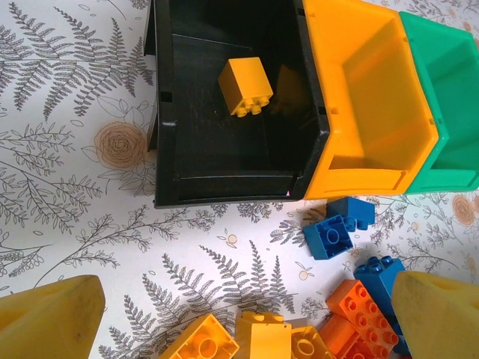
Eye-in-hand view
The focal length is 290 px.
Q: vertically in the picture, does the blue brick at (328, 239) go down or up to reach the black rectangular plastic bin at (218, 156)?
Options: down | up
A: up
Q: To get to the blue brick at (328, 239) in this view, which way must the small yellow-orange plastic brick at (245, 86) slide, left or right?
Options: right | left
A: right
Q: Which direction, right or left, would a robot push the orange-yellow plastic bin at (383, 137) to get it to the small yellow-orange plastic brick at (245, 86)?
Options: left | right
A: left
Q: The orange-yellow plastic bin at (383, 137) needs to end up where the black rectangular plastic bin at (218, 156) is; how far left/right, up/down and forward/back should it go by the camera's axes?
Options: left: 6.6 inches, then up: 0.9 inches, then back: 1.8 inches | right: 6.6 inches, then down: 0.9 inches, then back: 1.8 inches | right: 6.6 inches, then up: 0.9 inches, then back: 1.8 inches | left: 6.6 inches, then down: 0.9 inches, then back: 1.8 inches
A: left: 6.6 inches, then down: 0.9 inches, then back: 1.8 inches
